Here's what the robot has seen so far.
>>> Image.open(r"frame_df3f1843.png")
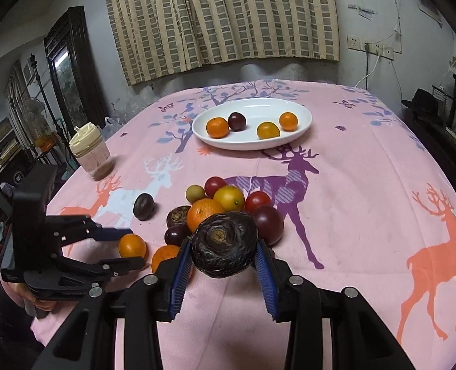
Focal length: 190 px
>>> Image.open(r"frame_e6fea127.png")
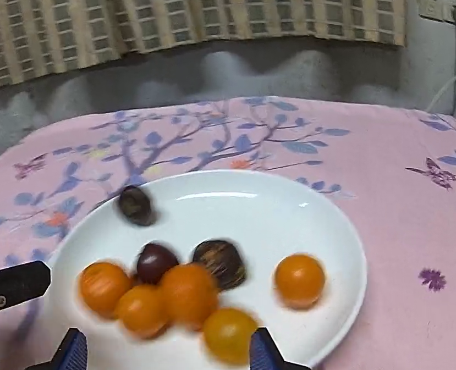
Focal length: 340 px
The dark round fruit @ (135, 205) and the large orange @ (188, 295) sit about 5.4 inches from each other.
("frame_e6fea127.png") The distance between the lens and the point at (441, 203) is 13.0 inches.
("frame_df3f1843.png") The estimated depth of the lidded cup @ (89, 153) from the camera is 12.8 inches.
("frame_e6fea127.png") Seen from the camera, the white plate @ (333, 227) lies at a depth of 11.0 inches.
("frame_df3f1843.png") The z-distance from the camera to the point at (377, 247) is 6.1 inches.
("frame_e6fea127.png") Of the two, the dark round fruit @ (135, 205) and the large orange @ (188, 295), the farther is the dark round fruit.
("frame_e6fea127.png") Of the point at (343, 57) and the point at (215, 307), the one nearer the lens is the point at (215, 307).
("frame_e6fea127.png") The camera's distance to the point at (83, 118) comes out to 25.4 inches.
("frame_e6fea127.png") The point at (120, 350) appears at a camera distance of 8.1 inches.
